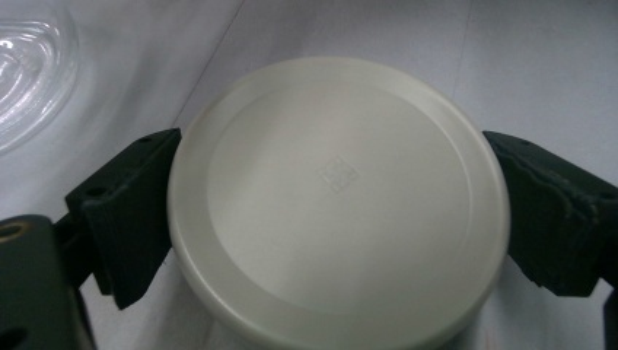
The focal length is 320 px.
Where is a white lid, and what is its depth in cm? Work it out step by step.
Location: (335, 200)
Endpoints: (168, 203), (507, 203)
Size in pixels = 507 − 168 = 339 px
Actual size ≈ 7.6 cm
Depth = focal length × actual size ÷ size in pixels = 320 × 7.6 ÷ 339 = 7.2 cm
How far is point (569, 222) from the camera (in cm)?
6.3
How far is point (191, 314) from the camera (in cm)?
8.9
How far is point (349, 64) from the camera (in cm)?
8.7
